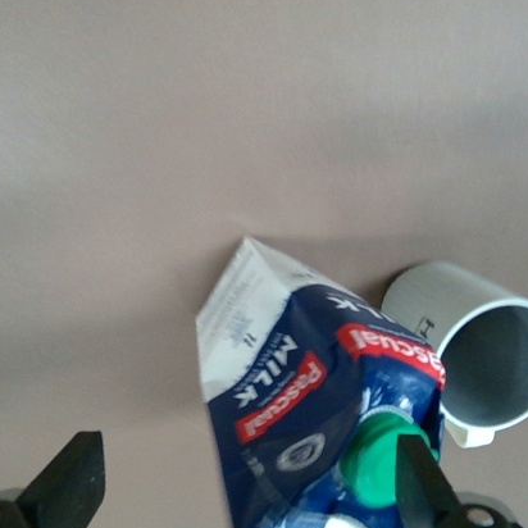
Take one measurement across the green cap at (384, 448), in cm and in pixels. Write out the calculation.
Real size ≈ 3.0 cm
Edge pixels: (357, 496), (403, 418)
Size in pixels = √((403 - 357)² + (496 - 418)²) = 91 px
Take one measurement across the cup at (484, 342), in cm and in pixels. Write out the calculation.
Real size ≈ 11.4 cm
Edge pixels: (441, 261), (525, 417)
Size in pixels = √((525 - 441)² + (417 - 261)²) = 177 px
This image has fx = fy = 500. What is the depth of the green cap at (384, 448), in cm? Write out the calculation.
Distance = focal length · real size / size in pixels = 500 · 3.0 / 91 = 16.5 cm
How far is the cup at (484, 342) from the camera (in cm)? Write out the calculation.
Distance = focal length · real size / size in pixels = 500 · 11.4 / 177 = 32.2 cm
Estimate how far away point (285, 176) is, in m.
0.331
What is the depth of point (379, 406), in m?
0.169
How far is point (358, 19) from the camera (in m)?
0.311
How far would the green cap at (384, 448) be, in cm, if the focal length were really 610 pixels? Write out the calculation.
Distance = focal length · real size / size in pixels = 610 · 3.0 / 91 = 20.1 cm
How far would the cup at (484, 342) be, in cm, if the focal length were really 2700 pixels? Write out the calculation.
Distance = focal length · real size / size in pixels = 2700 · 11.4 / 177 = 173.9 cm
